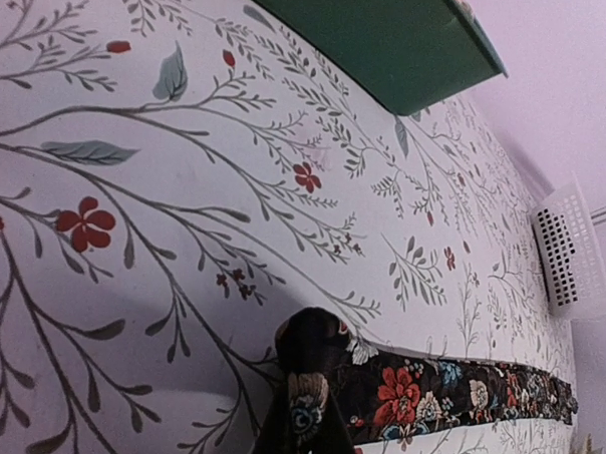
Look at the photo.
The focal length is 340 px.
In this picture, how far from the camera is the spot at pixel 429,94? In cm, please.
Its depth is about 19.9 centimeters.
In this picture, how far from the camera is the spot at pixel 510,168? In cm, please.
Its depth is about 51.5 centimeters.
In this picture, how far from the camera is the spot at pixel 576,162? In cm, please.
Its depth is about 55.9 centimeters.
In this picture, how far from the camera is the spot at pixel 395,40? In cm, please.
Its depth is about 16.9 centimeters.
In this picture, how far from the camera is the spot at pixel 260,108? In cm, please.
Its depth is about 13.9 centimeters.
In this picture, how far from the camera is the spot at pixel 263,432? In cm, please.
Its depth is about 6.8 centimeters.
